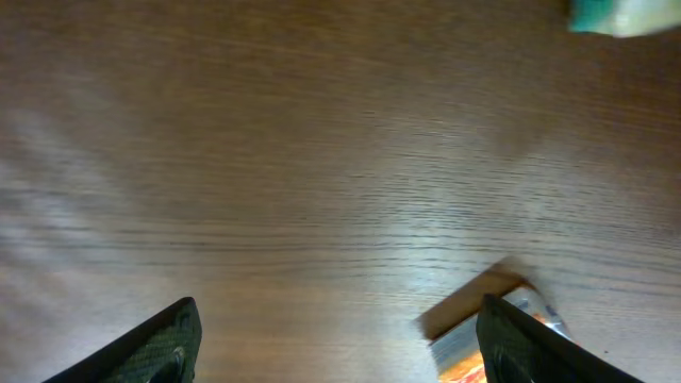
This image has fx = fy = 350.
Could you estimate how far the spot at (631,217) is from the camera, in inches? The spot at (631,217) is at a depth of 7.3 inches.
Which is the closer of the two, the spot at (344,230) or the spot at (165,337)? Between the spot at (344,230) and the spot at (165,337), the lens is nearest to the spot at (165,337).
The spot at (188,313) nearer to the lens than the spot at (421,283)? yes
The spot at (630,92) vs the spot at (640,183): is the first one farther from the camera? no
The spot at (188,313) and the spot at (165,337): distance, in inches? A straight line from the spot at (188,313) to the spot at (165,337) would be 0.5 inches long.
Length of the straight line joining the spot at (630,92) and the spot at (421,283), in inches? The Euclidean distance from the spot at (630,92) to the spot at (421,283) measures 5.3 inches.
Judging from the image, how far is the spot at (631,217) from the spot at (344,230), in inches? The 3D distance between the spot at (631,217) and the spot at (344,230) comes to 6.2 inches.
